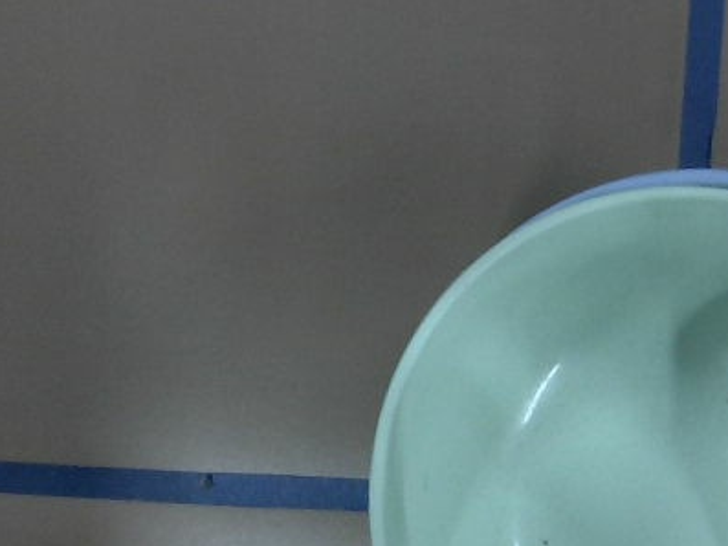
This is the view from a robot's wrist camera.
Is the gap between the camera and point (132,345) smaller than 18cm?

No

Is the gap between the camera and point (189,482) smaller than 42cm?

Yes

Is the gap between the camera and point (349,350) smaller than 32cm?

Yes

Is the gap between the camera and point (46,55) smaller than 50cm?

Yes

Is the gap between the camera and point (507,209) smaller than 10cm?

No

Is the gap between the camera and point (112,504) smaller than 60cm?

Yes

